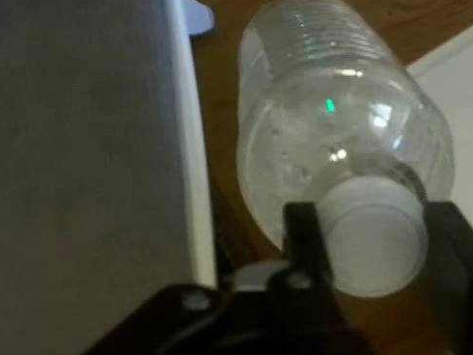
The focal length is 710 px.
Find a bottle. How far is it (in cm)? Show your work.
Location: (343, 127)
Opposite edges: (250, 212), (415, 82)
Size in the image = sqrt((415 - 250)^2 + (212 - 82)^2) = 210 px
Physical size ≈ 6.1 cm
Depth = focal length * physical size / size in the image = 710 * 6.1 / 210 = 20.6 cm
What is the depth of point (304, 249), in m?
0.143
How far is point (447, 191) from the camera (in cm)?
19.8
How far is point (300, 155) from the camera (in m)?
0.191
